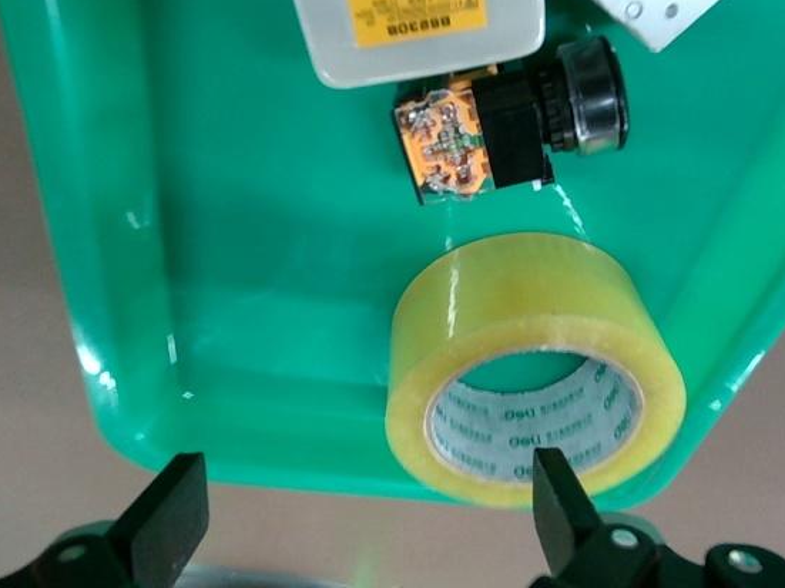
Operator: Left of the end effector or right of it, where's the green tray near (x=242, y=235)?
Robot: left
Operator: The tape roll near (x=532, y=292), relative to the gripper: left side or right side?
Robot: right
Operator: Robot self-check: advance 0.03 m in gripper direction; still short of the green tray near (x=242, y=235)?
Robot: yep
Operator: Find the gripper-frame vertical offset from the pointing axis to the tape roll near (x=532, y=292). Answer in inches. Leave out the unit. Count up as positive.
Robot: 1.8
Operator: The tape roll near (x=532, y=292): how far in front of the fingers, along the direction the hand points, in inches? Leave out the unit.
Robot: 1.2
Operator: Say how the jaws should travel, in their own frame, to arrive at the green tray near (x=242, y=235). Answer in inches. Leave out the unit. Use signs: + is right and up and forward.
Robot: -2.1, 2.5, 2.2
